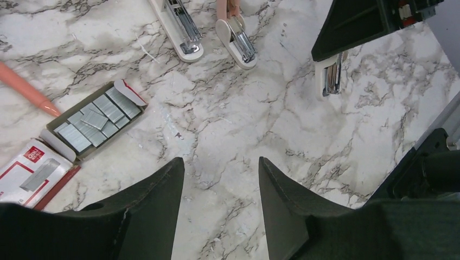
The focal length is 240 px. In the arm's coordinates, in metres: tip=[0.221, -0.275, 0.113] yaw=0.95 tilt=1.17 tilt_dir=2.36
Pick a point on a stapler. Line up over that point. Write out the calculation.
Stapler: pixel (230, 25)
Going straight down, the gripper lands at: (188, 176)
Error right in the image ≈ 0.036 m
Error up in the image ≈ 0.173 m
Image right, in the arm's axes = (cos(yaw), sin(yaw)) = (cos(0.95), sin(0.95)) = (0.582, 0.813)
Image up, in the arm's axes = (-sin(yaw), cos(yaw)) = (-0.813, 0.582)
Move = error right × image right + error up × image up = 0.036 × (0.582, 0.813) + 0.173 × (-0.813, 0.582) = (-0.120, 0.130) m
Target = tip + move = (0.221, -0.275) + (-0.120, 0.130) = (0.101, -0.145) m
Length of the move = √((-0.120)² + 0.130²) = 0.177 m
Lined up already (within 0.02 m)? 0.177 ≥ 0.02, so no
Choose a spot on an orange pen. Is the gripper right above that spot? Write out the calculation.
Orange pen: pixel (10, 79)
Going straight down, the gripper lands at: (188, 176)
Error right in the image ≈ -0.153 m
Error up in the image ≈ 0.071 m
Image right, in the arm's axes = (cos(yaw), sin(yaw)) = (cos(0.95), sin(0.95)) = (0.582, 0.813)
Image up, in the arm's axes = (-sin(yaw), cos(yaw)) = (-0.813, 0.582)
Move = error right × image right + error up × image up = -0.153 × (0.582, 0.813) + 0.071 × (-0.813, 0.582) = (-0.147, -0.083) m
Target = tip + move = (0.221, -0.275) + (-0.147, -0.083) = (0.074, -0.358) m
Length of the move = √((-0.147)² + (-0.083)²) = 0.169 m
Lined up (within 0.02 m)? 0.169 ≥ 0.02, so no
